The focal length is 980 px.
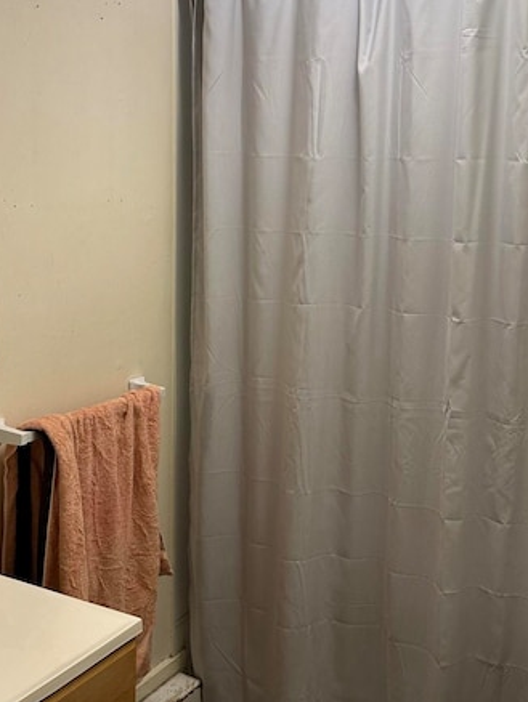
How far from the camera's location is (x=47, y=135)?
204cm

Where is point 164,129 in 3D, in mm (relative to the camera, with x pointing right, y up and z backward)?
(-249, 556, -2422)

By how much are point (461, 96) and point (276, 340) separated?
0.74 m

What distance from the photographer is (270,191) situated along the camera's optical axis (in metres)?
2.39

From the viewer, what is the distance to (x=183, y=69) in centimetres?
247

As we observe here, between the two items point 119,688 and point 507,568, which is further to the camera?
point 507,568

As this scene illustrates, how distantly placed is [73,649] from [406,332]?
1.08 m

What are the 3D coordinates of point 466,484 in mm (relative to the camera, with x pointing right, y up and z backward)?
(462, -305, -2251)

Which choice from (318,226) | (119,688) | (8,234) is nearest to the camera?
(119,688)

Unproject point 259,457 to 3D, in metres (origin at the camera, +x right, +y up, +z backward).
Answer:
(-0.01, -0.27, -2.51)

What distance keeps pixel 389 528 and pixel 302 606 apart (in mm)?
319

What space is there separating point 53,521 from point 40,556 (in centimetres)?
9

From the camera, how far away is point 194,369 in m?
2.54

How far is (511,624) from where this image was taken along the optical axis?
2.28 m

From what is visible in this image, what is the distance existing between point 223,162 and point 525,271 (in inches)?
31.0

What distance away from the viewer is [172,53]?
7.95 ft

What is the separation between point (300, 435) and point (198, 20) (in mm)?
1067

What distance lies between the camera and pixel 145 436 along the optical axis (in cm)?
226

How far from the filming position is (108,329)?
2.30 meters

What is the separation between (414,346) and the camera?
7.46ft

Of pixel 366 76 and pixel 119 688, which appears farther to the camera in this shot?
pixel 366 76

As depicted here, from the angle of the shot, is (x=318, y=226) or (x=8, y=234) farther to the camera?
(x=318, y=226)

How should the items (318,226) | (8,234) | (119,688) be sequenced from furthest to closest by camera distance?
(318,226)
(8,234)
(119,688)
